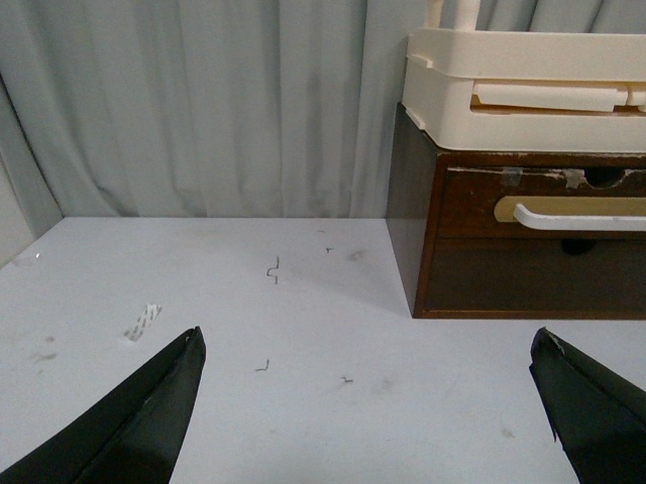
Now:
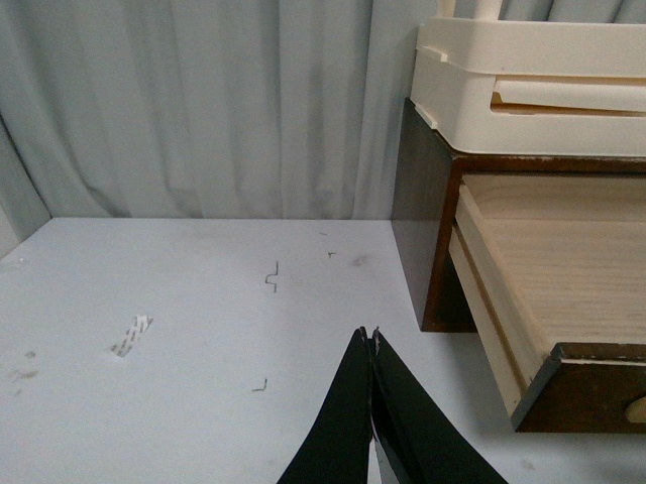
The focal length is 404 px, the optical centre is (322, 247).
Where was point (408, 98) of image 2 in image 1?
[400, 102]
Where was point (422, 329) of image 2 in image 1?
[414, 316]
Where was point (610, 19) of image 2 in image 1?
[586, 29]
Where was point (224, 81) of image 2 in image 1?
[228, 87]
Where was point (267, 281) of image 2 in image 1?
[269, 274]
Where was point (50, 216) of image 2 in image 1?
[63, 215]
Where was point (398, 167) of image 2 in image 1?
[392, 168]
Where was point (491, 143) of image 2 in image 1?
[471, 141]
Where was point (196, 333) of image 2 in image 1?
[202, 320]
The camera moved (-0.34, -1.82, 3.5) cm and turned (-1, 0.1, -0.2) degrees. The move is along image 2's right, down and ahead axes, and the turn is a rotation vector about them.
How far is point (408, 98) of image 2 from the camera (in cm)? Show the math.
In image 1: (400, 102)
Lens distortion: small
Corrected for the turn = (400, 102) rotated by (1, -0.1, 0.2) degrees = (400, 94)
Parallax in x = 400 - 408 = -8 px, too small to triangulate
Depth by eye ≈ 55.6 cm
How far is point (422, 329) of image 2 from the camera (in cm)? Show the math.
In image 1: (414, 316)
Lens distortion: small
Corrected for the turn = (414, 316) rotated by (1, -0.1, 0.2) degrees = (413, 309)
Parallax in y = 309 - 329 = -20 px
Pixels from centre = 309 - 247 = 62 px
Depth = (focal length * move down - pixels from centre * move ahead) / parallax = (404 * (-1.82) - 62 * 3.5) / (-20) = (-735.28 - 217) / (-20) = -952.28 / (-20) = 47.6 cm
